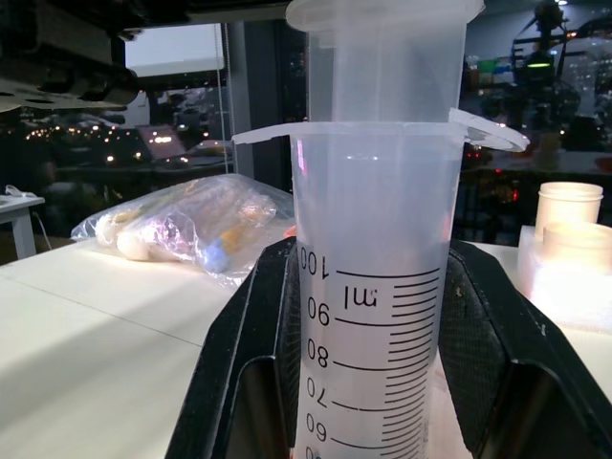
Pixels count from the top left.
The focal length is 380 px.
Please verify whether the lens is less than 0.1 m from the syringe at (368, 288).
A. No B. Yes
B. Yes

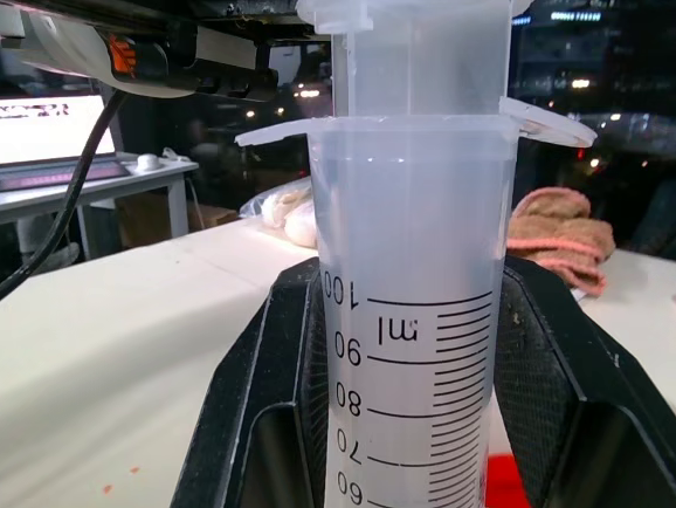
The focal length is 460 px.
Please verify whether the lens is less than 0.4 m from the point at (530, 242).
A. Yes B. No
B. No

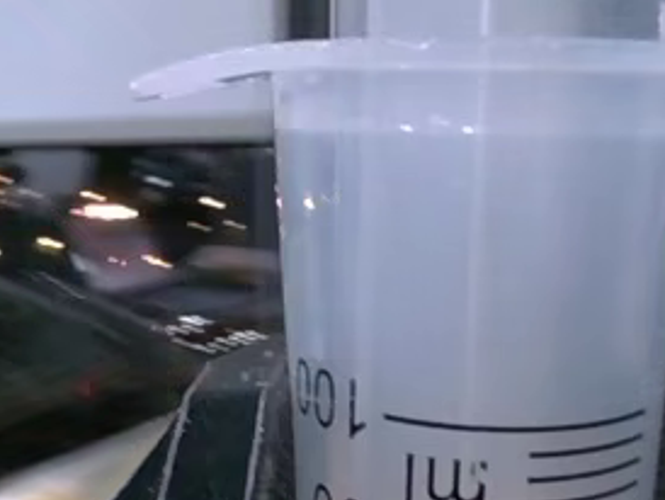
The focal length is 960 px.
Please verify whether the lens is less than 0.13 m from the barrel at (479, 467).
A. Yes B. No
A. Yes

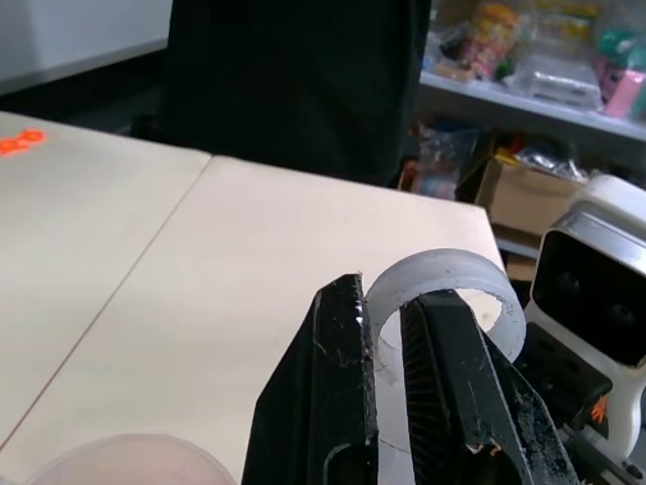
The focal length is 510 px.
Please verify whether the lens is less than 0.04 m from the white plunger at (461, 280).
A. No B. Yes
A. No

